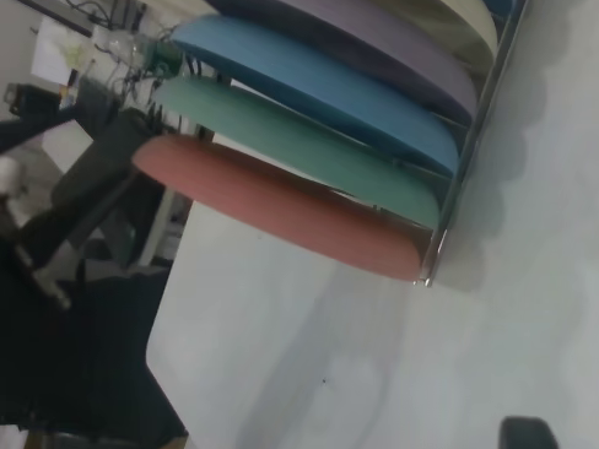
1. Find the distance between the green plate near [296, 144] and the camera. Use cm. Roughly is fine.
40 cm
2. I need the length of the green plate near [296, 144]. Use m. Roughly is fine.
0.18 m
